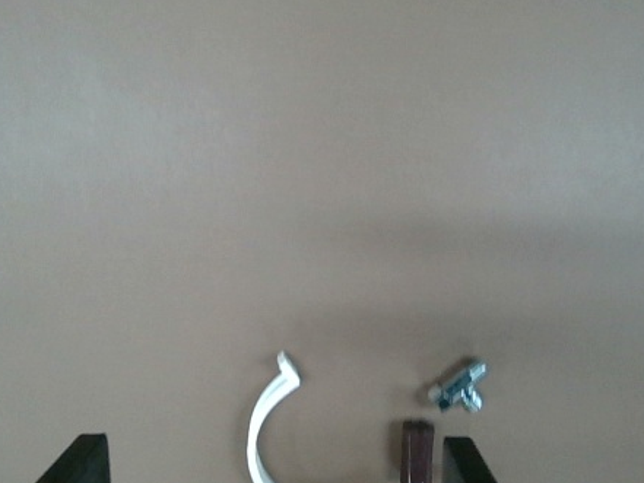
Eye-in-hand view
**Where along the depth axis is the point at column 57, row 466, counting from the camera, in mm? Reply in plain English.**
The point at column 57, row 466 is at a depth of 130 mm.

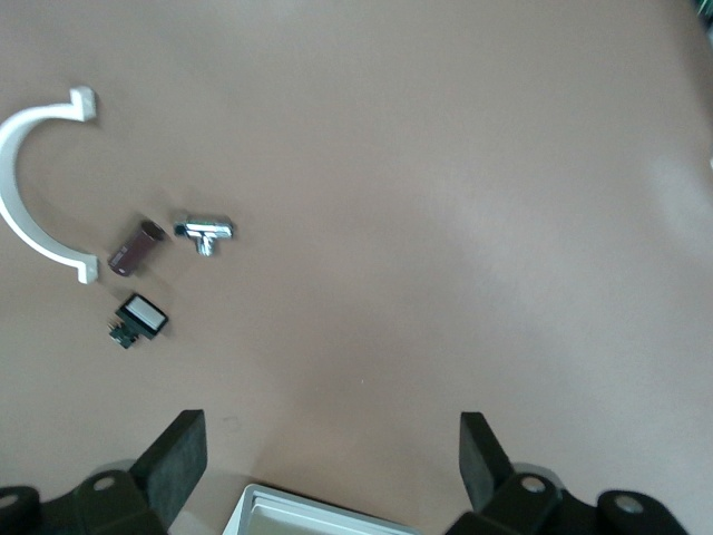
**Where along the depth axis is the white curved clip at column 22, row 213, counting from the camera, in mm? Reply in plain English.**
The white curved clip at column 22, row 213 is at a depth of 452 mm.

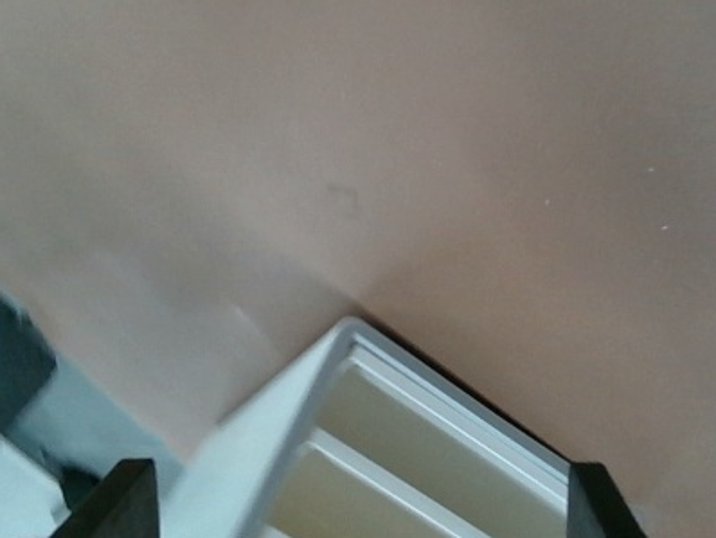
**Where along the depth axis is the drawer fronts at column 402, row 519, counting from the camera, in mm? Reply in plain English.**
The drawer fronts at column 402, row 519 is at a depth of 468 mm.

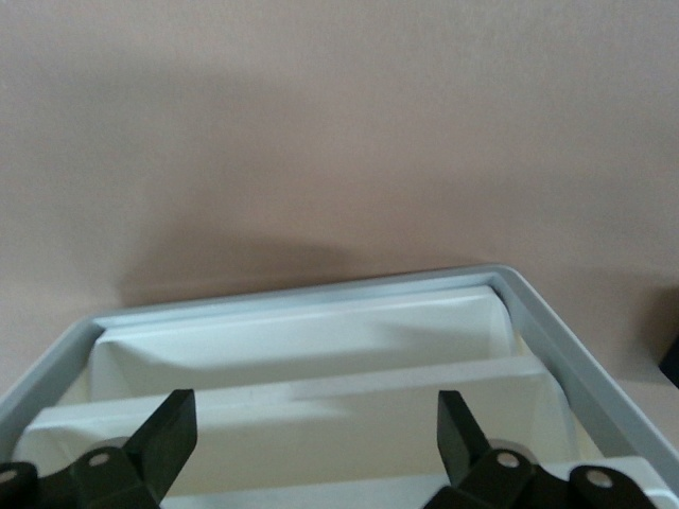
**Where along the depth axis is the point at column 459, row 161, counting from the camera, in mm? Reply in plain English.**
The point at column 459, row 161 is at a depth of 235 mm.

